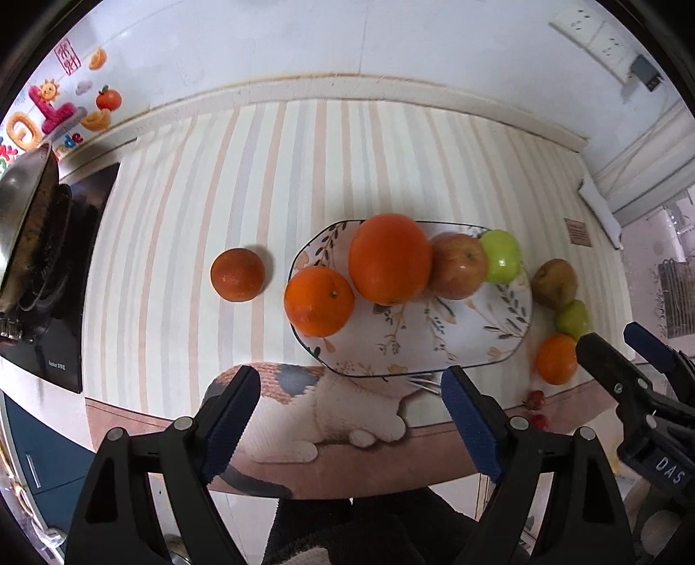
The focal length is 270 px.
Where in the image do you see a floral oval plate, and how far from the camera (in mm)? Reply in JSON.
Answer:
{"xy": [435, 343], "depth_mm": 264}

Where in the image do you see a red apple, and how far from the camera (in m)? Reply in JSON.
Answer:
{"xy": [458, 266], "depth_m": 0.224}

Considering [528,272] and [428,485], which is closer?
[428,485]

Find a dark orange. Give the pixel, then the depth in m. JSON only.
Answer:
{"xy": [238, 275], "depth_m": 0.227}

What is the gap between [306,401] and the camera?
253mm

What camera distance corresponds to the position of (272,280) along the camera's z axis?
278mm

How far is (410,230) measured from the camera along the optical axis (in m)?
0.219

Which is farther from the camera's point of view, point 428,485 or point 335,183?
point 335,183

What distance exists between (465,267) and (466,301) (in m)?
0.068

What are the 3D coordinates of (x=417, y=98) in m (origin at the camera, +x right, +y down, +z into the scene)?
(0.113, -0.326, 0.345)

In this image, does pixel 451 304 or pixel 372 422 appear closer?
pixel 372 422

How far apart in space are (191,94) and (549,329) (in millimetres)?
655

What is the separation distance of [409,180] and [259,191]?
191 millimetres

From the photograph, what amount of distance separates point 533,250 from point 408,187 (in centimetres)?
20.0

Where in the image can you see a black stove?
(65,278)

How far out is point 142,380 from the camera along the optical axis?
0.240 meters

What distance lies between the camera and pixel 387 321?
26.9 centimetres

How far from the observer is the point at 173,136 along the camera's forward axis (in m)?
0.317

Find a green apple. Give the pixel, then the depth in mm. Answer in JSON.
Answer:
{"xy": [502, 257], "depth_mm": 240}

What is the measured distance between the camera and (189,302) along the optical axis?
26.6 centimetres

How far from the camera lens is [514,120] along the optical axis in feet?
1.173

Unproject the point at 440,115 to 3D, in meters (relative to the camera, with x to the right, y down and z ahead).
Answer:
(0.153, -0.300, 0.355)

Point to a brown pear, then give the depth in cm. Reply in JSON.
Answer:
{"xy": [555, 283], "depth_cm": 24.7}
